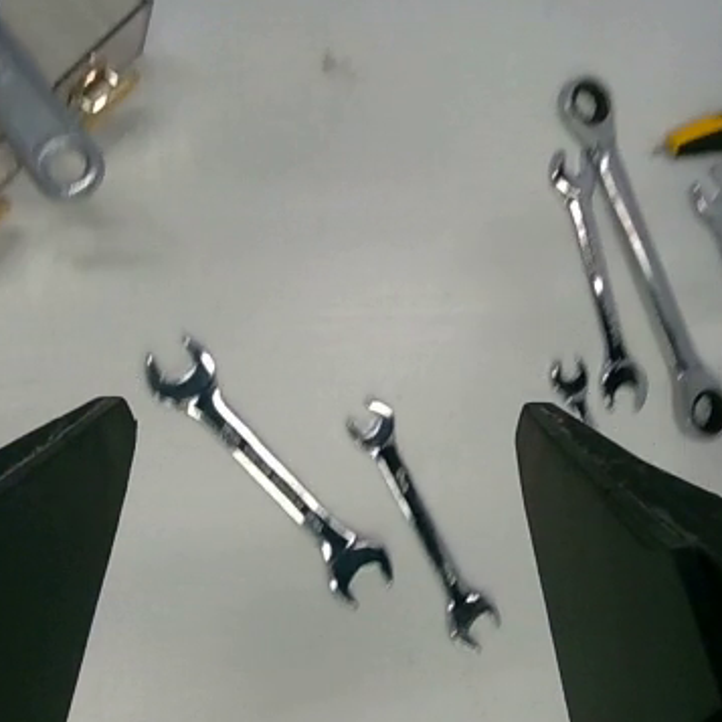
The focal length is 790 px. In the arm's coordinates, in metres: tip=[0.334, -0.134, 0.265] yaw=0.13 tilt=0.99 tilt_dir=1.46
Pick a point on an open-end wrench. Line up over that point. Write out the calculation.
Open-end wrench: pixel (468, 605)
Going straight down, the gripper lands at: (168, 391)
Offset right in the picture ~ 0.161 m
Offset up in the picture ~ -0.117 m
Picture right, in the arm's axes = (cos(yaw), sin(yaw)) = (cos(0.13), sin(0.13)) = (0.992, 0.130)
Picture up, in the arm's axes = (-sin(yaw), cos(yaw)) = (-0.130, 0.992)
Move = offset right * picture right + offset up * picture up = 0.161 * (0.992, 0.130) + (-0.117) * (-0.130, 0.992) = (0.175, -0.095) m
Goal = tip + move = (0.334, -0.134) + (0.175, -0.095) = (0.509, -0.229) m
Distance to move = sqrt(0.175**2 + (-0.095)**2) = 0.199 m
Lined up before moving (within 0.02 m)? 0.199 >= 0.02, so no
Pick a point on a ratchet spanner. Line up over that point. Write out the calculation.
Ratchet spanner: pixel (63, 160)
Going straight down, the gripper lands at: (168, 391)
Offset right in the picture ~ -0.050 m
Offset up in the picture ~ 0.087 m
Picture right, in the arm's axes = (cos(yaw), sin(yaw)) = (cos(0.13), sin(0.13)) = (0.992, 0.130)
Picture up, in the arm's axes = (-sin(yaw), cos(yaw)) = (-0.130, 0.992)
Move = offset right * picture right + offset up * picture up = -0.050 * (0.992, 0.130) + 0.087 * (-0.130, 0.992) = (-0.061, 0.080) m
Goal = tip + move = (0.334, -0.134) + (-0.061, 0.080) = (0.273, -0.054) m
Distance to move = sqrt((-0.061)**2 + 0.080**2) = 0.101 m
Lined up before moving (within 0.02 m)? 0.101 >= 0.02, so no
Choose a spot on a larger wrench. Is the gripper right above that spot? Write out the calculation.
Larger wrench: pixel (700, 409)
Going straight down, the gripper lands at: (168, 391)
Offset right in the picture ~ 0.316 m
Offset up in the picture ~ -0.012 m
Picture right, in the arm's axes = (cos(yaw), sin(yaw)) = (cos(0.13), sin(0.13)) = (0.992, 0.130)
Picture up, in the arm's axes = (-sin(yaw), cos(yaw)) = (-0.130, 0.992)
Move = offset right * picture right + offset up * picture up = 0.316 * (0.992, 0.130) + (-0.012) * (-0.130, 0.992) = (0.315, 0.029) m
Goal = tip + move = (0.334, -0.134) + (0.315, 0.029) = (0.649, -0.105) m
Distance to move = sqrt(0.315**2 + 0.029**2) = 0.316 m
Lined up (within 0.02 m)? 0.316 >= 0.02, so no
